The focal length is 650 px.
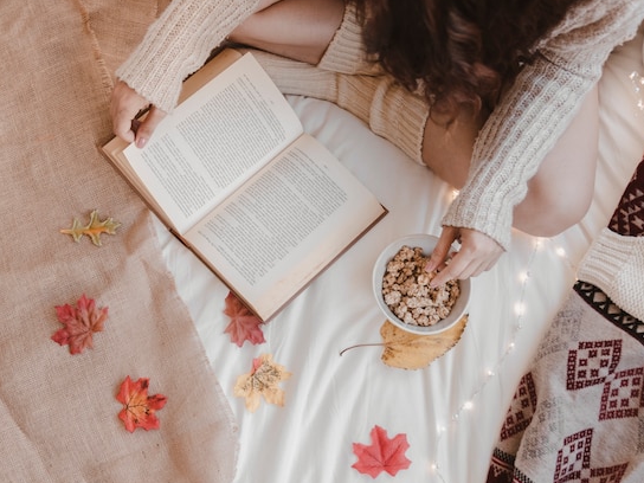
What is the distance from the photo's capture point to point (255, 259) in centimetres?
110

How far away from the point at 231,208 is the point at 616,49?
0.77 m

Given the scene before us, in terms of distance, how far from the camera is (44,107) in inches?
47.5

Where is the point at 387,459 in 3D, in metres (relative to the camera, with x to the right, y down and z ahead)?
(0.10, 0.35, 1.04)

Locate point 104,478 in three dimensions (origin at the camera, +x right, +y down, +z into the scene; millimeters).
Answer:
(-351, 383, 1051)

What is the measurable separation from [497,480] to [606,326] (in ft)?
0.99

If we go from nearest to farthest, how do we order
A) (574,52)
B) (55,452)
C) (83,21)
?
(574,52) < (55,452) < (83,21)

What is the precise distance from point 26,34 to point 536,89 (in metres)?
0.93

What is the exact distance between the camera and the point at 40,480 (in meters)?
1.05

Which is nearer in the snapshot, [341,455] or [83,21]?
[341,455]

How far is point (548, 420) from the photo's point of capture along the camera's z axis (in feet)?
3.33

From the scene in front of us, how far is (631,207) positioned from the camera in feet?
3.69

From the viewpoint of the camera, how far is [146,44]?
97 cm

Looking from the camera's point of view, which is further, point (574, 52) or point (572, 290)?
point (572, 290)

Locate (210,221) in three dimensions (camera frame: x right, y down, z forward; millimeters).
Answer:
(-189, -33, 1105)

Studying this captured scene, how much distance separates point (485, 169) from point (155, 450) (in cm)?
69

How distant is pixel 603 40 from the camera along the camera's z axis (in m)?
0.86

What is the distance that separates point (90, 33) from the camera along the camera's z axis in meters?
1.24

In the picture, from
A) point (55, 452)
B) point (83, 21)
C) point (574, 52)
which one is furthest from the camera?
point (83, 21)

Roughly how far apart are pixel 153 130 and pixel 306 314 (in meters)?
0.39

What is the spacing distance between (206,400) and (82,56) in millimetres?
685

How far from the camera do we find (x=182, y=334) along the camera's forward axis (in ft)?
3.62
